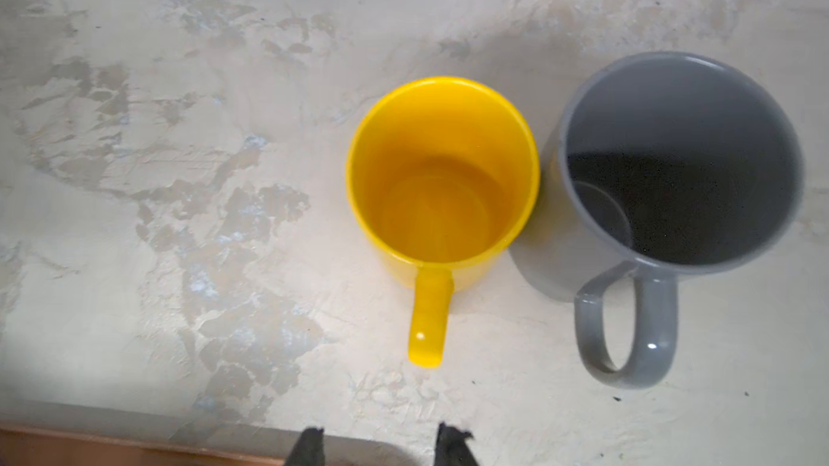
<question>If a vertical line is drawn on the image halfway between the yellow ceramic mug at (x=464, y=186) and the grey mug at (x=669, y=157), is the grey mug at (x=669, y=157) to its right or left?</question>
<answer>Right.</answer>
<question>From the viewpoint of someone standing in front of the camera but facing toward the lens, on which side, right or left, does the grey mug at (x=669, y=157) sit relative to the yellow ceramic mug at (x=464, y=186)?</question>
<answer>Left.</answer>
